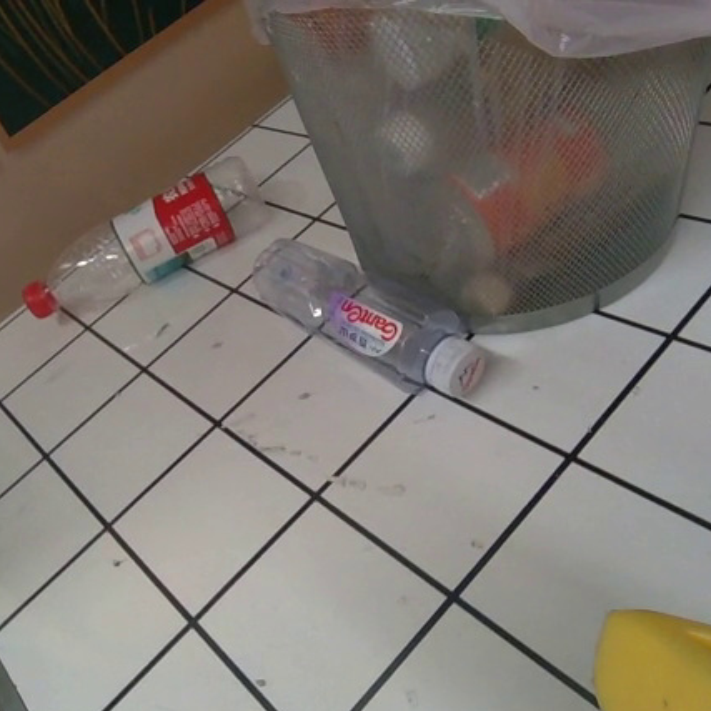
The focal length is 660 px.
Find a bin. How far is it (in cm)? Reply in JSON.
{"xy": [503, 175], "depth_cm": 32.9}
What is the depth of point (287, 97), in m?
0.744
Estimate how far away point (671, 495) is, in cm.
31.7
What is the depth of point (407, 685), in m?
0.304
